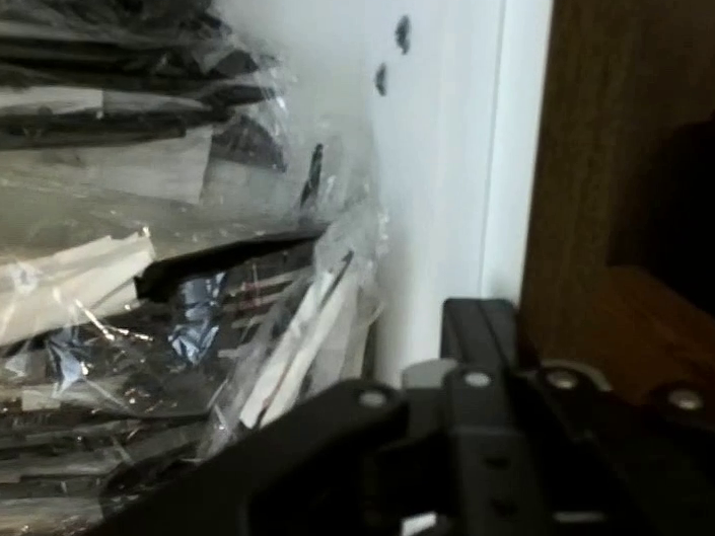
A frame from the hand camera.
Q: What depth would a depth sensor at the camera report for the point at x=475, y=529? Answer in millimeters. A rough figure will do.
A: 84 mm
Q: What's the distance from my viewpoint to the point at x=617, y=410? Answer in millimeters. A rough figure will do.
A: 120 mm
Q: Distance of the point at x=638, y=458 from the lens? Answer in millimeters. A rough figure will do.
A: 99 mm
